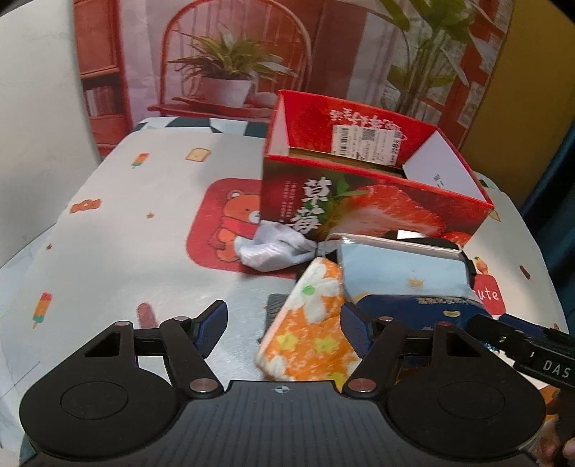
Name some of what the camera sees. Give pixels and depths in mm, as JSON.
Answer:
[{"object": "strawberry box", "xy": [362, 212], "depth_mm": 302}, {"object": "tabletop", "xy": [118, 252], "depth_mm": 311}]

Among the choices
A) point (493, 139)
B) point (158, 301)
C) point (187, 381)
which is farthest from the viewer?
point (493, 139)

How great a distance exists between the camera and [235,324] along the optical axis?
0.906 ft

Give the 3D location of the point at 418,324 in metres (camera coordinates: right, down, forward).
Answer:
(0.100, 0.060, 0.173)

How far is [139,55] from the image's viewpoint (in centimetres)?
54.5

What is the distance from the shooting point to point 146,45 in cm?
52.3

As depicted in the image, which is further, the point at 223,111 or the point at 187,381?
the point at 223,111

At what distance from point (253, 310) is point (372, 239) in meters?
0.15

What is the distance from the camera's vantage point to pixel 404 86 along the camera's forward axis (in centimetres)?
57.6

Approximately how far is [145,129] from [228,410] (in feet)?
2.10

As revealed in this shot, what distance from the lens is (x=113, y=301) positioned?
0.27m

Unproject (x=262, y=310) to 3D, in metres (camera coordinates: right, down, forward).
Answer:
(-0.021, 0.075, 0.289)

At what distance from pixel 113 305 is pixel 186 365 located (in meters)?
0.26

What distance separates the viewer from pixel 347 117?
425 millimetres

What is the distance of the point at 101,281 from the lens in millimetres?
281

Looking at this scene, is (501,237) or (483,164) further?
(483,164)

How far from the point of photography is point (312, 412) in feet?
0.17

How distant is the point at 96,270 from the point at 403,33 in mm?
791
